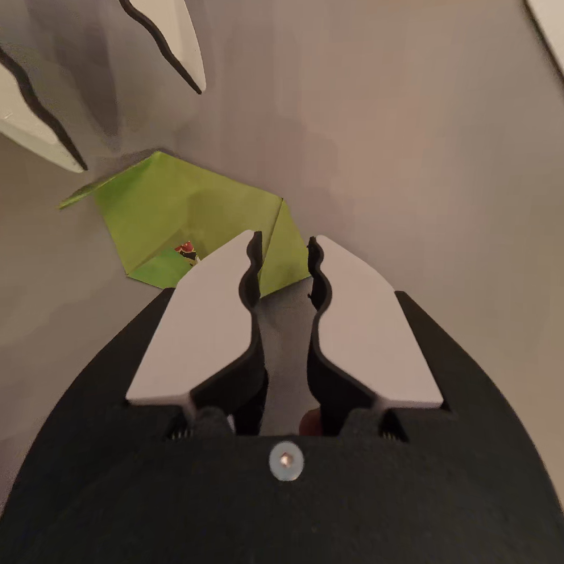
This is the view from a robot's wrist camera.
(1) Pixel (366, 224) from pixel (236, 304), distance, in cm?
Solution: 11.3
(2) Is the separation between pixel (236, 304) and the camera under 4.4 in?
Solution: Yes.
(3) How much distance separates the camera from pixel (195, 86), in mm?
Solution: 143
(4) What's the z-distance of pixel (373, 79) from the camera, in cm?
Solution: 17.5
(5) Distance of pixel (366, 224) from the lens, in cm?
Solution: 17.1
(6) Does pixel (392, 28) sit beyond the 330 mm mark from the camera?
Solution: No.
